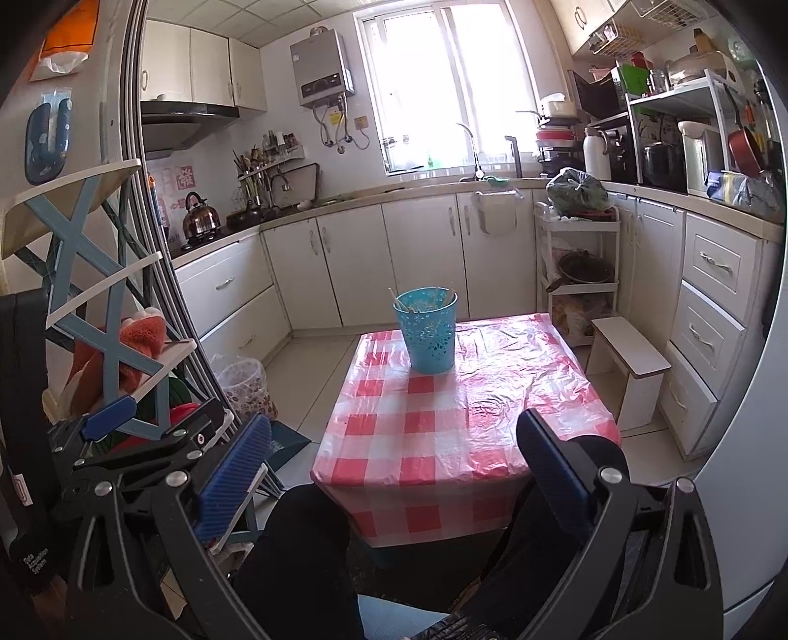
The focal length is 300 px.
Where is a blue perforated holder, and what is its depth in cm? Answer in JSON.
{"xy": [430, 330], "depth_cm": 59.8}
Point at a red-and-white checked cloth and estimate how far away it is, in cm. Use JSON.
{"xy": [457, 433], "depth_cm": 48.6}
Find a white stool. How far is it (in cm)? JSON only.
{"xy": [630, 364], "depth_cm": 73.8}
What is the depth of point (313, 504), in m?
0.45
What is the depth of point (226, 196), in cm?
189.0
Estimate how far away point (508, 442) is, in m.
0.44
